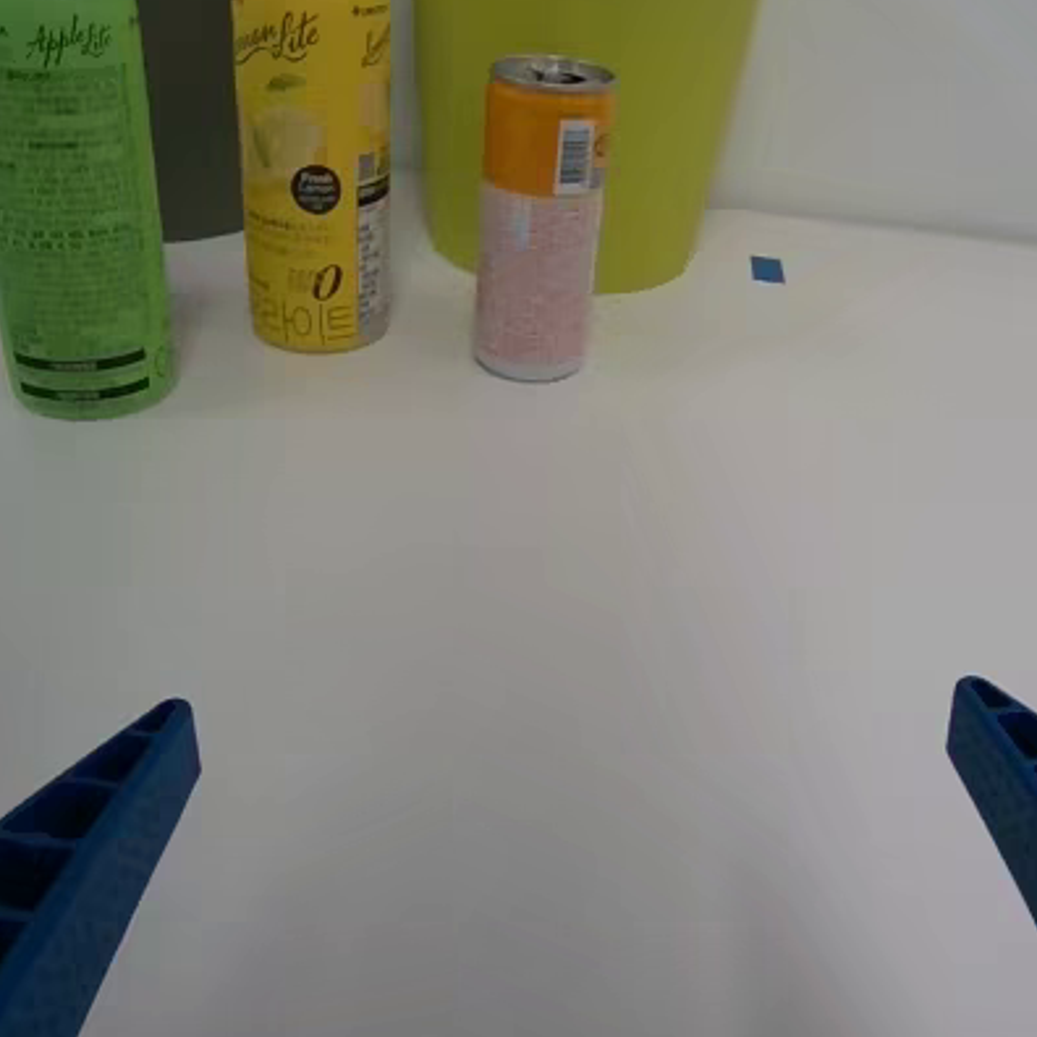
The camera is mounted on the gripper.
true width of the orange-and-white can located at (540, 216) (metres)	0.051
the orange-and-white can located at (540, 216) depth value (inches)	16.7
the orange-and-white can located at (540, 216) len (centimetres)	14.2
